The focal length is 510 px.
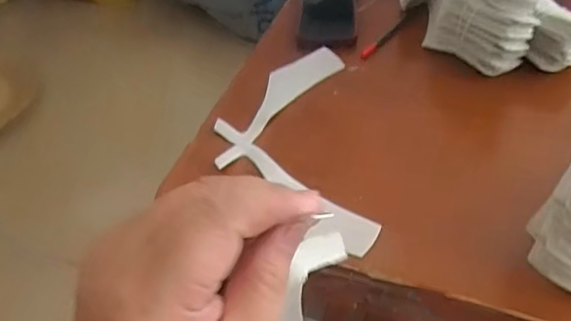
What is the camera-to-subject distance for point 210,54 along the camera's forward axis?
1345mm

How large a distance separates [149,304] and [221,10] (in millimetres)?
1249

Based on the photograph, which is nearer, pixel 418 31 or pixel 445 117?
pixel 445 117

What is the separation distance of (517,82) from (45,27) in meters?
1.475

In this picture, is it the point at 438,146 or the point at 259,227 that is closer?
the point at 259,227

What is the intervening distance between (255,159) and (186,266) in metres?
0.362

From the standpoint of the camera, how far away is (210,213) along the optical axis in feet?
0.561

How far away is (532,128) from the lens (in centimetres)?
58.9

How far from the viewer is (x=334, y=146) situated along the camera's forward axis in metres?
0.559

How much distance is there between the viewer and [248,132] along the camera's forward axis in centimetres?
55.5

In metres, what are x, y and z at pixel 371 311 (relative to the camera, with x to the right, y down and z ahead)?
(0.129, 0.226, 0.759)

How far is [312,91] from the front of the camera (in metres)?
0.592

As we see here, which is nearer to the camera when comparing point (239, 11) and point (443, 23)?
point (443, 23)

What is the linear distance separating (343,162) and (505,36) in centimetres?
21.9

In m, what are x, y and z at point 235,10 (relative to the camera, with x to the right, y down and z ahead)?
(-0.130, -0.390, 1.316)

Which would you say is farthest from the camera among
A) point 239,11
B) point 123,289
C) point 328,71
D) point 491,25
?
point 239,11

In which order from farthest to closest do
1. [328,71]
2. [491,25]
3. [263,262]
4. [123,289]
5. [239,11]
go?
[239,11]
[328,71]
[491,25]
[263,262]
[123,289]

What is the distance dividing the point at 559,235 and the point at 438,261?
145mm

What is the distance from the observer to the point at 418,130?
58.8 cm

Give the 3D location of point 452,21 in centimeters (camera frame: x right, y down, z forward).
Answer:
(19.3, -16.1, 58.7)

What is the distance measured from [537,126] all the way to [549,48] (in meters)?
0.088

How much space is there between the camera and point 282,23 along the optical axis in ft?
2.296

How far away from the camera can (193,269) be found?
6.54 inches
